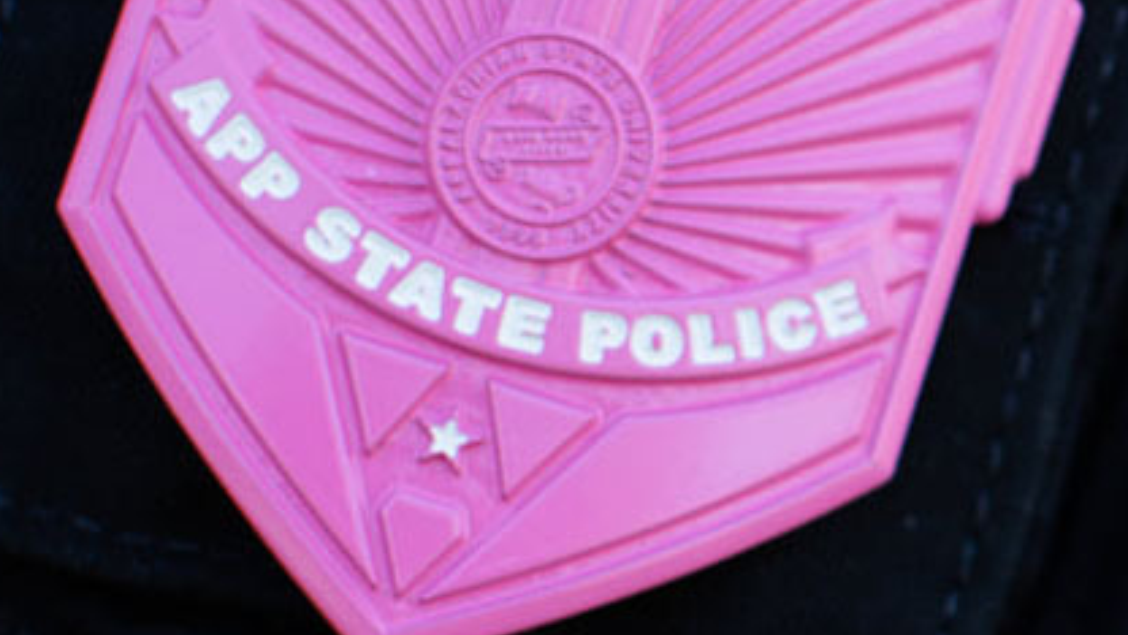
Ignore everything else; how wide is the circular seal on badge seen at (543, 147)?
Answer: around 0.6 inches
